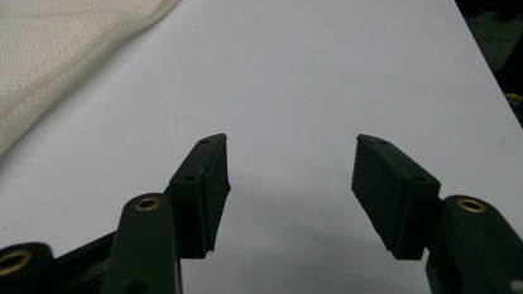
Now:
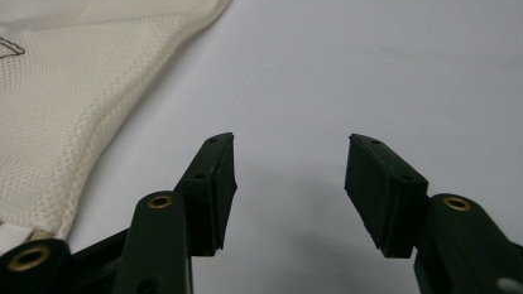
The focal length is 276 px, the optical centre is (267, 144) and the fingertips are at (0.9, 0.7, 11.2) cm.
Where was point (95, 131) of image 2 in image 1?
[4, 118]
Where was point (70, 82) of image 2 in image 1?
out of view
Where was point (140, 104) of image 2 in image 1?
[64, 94]
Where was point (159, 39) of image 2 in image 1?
[89, 32]
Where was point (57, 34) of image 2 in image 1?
out of view
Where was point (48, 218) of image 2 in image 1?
out of view
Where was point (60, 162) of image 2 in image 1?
out of view
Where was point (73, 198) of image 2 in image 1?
out of view
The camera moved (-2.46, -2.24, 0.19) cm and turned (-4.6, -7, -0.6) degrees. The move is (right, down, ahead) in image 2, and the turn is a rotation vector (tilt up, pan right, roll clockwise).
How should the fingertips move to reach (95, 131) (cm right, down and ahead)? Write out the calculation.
Match in image 1: (4, 118)
Lens distortion: small
With the camera's turn undone = (4, 118) rotated by (4.6, 7, 0.6) degrees = (60, 97)
Parallax in x = 60 − 95 = -35 px
Pixels from centre = 60 − 267 = -207 px
Depth = (focal length × move right − pixels from centre × move ahead) ÷ parallax = (276 × (-2.46) − (-207) × 0.19) ÷ (-35) = (-678.96 − (-39.33)) ÷ (-35) = -639.63 ÷ (-35) = 18.3 cm
Right of the camera = (x − centre x) × depth ÷ focal length = (95 − 267) × 18.3 ÷ 276 = -11.4 cm
Down from the camera = (y − centre y) × depth ÷ focal length = (131 − 144) × 18.3 ÷ 276 = -0.9 cm
Offset = (right, down, depth) − fingertips = (-11.4, -0.9, 18.3) − (0.9, 0.7, 11.2) = (-12.3, -1.6, 7.1) cm
Between the fingers? no
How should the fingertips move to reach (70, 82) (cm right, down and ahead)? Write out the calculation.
Match in image 1: out of view, so can't triangulate
Estimated depth ≈ 21.9 cm
Right of the camera ≈ -15.9 cm
Down from the camera ≈ -5.0 cm
Offset = (right, down, depth) − fingertips = (-15.9, -5.0, 21.9) − (0.9, 0.7, 11.2) = (-16.8, -5.7, 10.7) cm
Between the fingers? no
